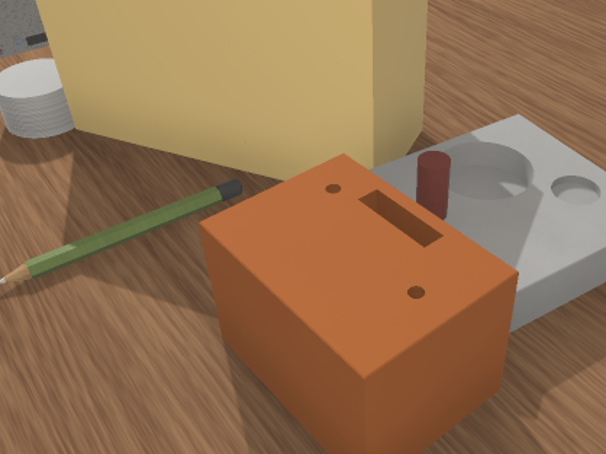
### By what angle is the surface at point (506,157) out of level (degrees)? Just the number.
90

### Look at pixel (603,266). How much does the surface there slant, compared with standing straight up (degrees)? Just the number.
0

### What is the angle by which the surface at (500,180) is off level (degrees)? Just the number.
0

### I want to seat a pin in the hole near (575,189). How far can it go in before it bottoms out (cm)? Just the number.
0.5

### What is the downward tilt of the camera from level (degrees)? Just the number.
40

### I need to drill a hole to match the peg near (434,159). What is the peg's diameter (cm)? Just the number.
1.5

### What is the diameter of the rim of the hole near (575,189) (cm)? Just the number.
2.5

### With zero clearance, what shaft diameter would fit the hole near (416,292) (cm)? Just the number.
0.6

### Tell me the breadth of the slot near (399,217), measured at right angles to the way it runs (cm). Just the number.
1.0

